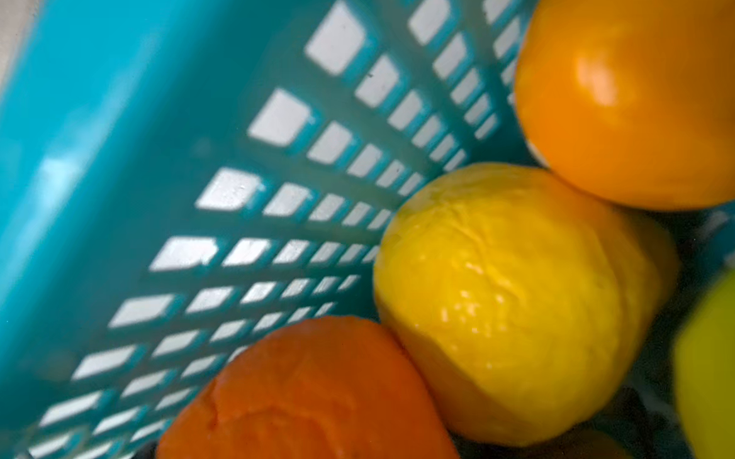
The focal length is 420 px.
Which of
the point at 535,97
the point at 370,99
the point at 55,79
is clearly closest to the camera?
the point at 55,79

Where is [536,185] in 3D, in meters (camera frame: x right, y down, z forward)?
(0.033, -0.008, 0.087)

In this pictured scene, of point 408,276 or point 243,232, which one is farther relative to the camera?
point 408,276

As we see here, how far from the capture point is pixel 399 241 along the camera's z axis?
0.092 m

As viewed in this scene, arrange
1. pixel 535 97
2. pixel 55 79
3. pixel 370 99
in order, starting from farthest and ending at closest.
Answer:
pixel 535 97, pixel 370 99, pixel 55 79

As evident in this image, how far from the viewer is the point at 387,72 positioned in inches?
2.38

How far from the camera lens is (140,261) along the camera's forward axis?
0.050 meters

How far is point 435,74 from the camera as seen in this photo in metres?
0.071

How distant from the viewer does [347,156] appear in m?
0.070

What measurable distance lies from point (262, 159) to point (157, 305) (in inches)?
1.04

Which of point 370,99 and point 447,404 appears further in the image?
point 447,404

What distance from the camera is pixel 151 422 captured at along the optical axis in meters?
0.090

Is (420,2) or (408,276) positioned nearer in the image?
(420,2)

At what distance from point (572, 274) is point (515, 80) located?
0.123 feet

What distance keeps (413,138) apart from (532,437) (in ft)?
0.190

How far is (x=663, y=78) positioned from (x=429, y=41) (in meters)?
0.035

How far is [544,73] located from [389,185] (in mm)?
34

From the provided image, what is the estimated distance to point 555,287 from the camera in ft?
0.259

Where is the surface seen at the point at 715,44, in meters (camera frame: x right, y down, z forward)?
(0.048, -0.024, 0.064)

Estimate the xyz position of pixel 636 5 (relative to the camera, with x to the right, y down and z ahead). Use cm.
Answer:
(3.9, -3.1, 6.7)

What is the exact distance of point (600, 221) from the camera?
0.277ft

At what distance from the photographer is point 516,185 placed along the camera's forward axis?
88mm
